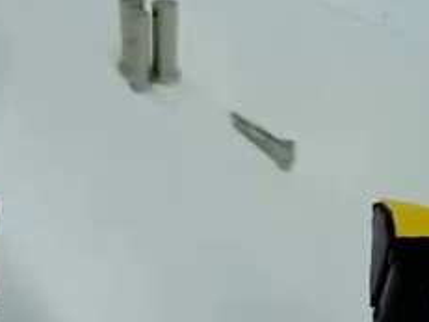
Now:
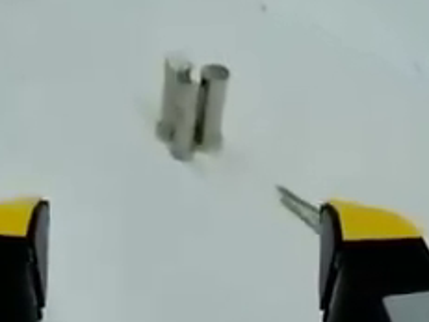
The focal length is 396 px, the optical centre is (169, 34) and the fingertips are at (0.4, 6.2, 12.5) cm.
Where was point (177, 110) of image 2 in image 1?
[134, 43]
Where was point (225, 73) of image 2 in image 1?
[175, 3]
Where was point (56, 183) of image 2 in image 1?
[29, 140]
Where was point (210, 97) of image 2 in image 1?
[162, 27]
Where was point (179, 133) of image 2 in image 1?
[137, 66]
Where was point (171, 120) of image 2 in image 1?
[130, 55]
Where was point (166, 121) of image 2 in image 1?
[125, 58]
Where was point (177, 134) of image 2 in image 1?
[135, 68]
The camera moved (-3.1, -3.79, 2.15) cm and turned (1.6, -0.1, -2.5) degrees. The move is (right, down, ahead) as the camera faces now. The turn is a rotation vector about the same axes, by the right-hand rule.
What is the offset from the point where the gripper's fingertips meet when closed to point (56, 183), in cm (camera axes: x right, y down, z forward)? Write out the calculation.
Same point in image 1: (29, 140)
Lens distortion: too large to triangulate
Depth by eye ≈ 24.7 cm
Right of the camera ≈ -7.7 cm
Down from the camera ≈ 10.1 cm
From the fingertips = (right, down, depth) - fingertips = (-7.7, 10.1, 24.7) - (0.4, 6.2, 12.5) = (-8.1, 3.9, 12.2) cm
Is that point where the fingertips would close? no
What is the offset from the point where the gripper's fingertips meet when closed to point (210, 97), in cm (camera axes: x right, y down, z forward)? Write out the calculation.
Same point in image 1: (162, 27)
Lens distortion: small
Corrected for the turn = (162, 27) rotated by (-1.6, 0.1, 2.5) degrees = (163, 38)
Disparity in y = 38 - 97 = -59 px
Pixels from centre = 38 - 34 = 4 px
Depth = (focal length × move down - pixels from centre × move ahead) / disparity = (396 × (-3.79) - 4 × 2.15) / (-59) = (-1500.84 - 8.6) / (-59) = -1509.44 / (-59) = 25.6 cm
Right of the camera = (x - centre x) × depth / focal length = (210 - 169) × 25.6 / 396 = 2.7 cm
Down from the camera = (y - centre y) × depth / focal length = (97 - 34) × 25.6 / 396 = 4.1 cm
From the fingertips = (right, down, depth) - fingertips = (2.7, 4.1, 25.6) - (0.4, 6.2, 12.5) = (2.3, -2.1, 13.1) cm
Is that point where the fingertips would close? no
